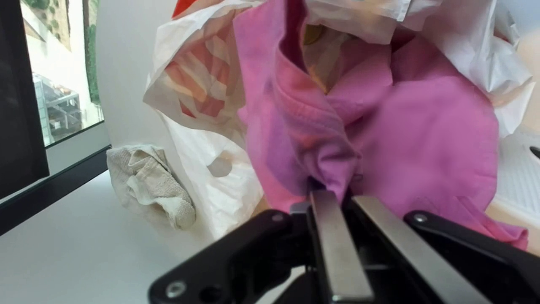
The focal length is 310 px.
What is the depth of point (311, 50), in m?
0.41
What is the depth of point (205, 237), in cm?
71.3
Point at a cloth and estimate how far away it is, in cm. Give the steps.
Pixel: (150, 193)
Opposite edges: (124, 146), (168, 222)
Size in the image = sqrt((168 - 124)^2 + (222 - 146)^2) = 88 px
True size ≈ 19.9 cm
Depth = focal length * true size / size in the image = 310 * 19.9 / 88 = 70.1 cm
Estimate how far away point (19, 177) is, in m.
1.29
